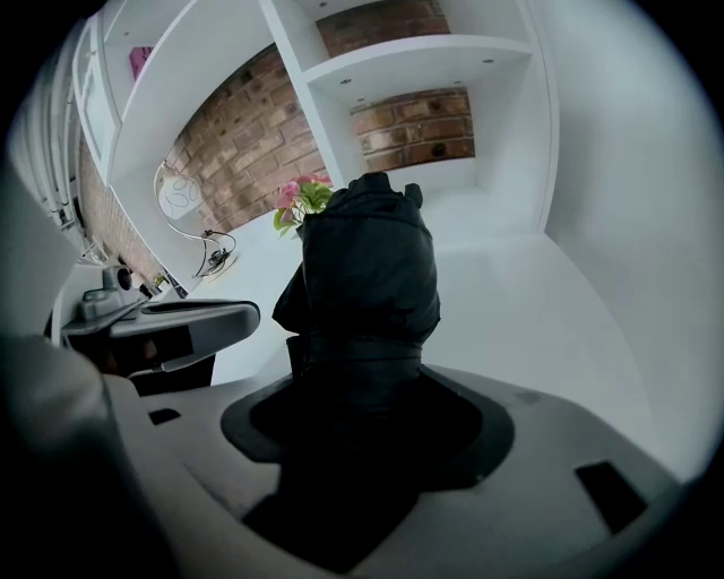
> I'd like the distance from the camera to the umbrella at 368,261.
3.3 inches.
> Need to know if the spot at 389,269 is further from the camera than the spot at 240,192. Reply YES or NO.
NO.
> Guess how far the spot at 221,340 is from the lens.
3.8 inches.
> How far does the camera sit from the spot at 376,299?
3.4 inches.
